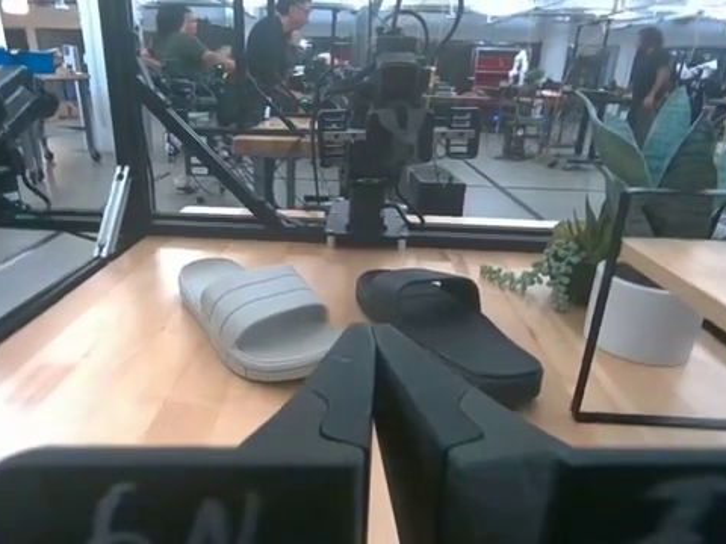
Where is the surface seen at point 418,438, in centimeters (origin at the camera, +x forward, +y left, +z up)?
(7.1, -0.8, -2.4)

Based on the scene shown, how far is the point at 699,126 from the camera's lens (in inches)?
15.04

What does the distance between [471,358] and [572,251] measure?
0.757ft

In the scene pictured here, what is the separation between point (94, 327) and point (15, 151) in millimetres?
439

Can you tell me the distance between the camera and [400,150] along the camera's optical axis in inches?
20.90

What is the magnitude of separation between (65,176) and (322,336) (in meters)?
3.764

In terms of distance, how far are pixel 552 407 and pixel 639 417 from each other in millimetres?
64

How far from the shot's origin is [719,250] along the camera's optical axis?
0.320 metres

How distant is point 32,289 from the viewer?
0.540 m

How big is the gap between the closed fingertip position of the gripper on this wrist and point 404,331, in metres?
0.349

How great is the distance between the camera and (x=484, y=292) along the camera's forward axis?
608 mm

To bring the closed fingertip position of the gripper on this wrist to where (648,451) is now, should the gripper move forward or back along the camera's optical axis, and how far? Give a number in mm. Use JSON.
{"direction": "back", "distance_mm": 72}

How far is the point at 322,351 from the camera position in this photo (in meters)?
0.406

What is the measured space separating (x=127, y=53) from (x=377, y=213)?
1.354ft

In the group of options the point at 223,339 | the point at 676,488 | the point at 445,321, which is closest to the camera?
the point at 676,488

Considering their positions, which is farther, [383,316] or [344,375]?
[383,316]

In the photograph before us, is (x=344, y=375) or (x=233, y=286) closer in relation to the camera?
(x=344, y=375)

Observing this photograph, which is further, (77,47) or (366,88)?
(77,47)

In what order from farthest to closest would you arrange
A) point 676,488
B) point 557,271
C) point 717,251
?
point 557,271
point 717,251
point 676,488

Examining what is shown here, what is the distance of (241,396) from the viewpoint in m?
0.385

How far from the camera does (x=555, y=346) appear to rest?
493mm

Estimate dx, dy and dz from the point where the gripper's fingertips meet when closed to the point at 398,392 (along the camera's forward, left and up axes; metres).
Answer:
(-0.029, -0.003, -0.001)

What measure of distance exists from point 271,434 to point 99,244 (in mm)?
689

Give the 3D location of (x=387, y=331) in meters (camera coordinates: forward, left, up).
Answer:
(0.101, -0.005, -0.012)

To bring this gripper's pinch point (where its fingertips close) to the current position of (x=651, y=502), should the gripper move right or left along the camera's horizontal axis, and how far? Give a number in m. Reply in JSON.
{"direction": "right", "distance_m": 0.018}

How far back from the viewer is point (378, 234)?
73.8 centimetres

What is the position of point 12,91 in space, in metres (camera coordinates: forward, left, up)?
(0.754, 0.569, 0.294)
